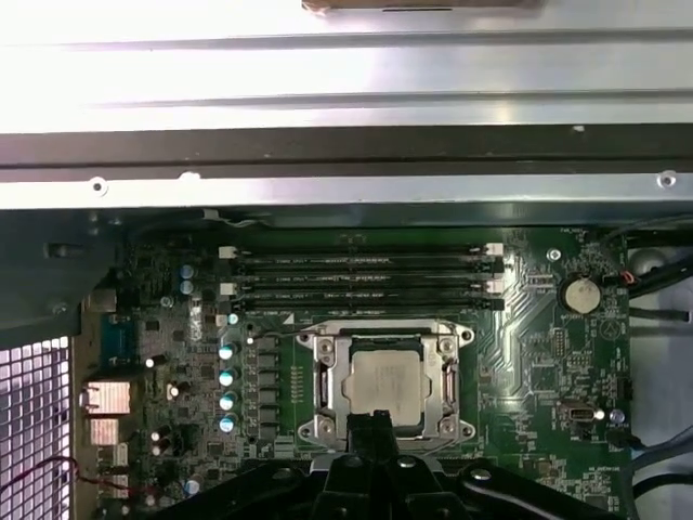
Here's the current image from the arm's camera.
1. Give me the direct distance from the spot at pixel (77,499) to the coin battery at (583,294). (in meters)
0.294 meters
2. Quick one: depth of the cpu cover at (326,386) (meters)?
Close to 0.246 meters.
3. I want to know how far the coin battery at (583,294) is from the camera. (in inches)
Somewhere near 9.6 inches.
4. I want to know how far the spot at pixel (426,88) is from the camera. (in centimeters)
The camera is 27.8 centimeters from the spot at pixel (426,88).
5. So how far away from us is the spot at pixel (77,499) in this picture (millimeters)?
The camera is 218 millimeters from the spot at pixel (77,499).
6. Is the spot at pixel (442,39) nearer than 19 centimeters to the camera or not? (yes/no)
No
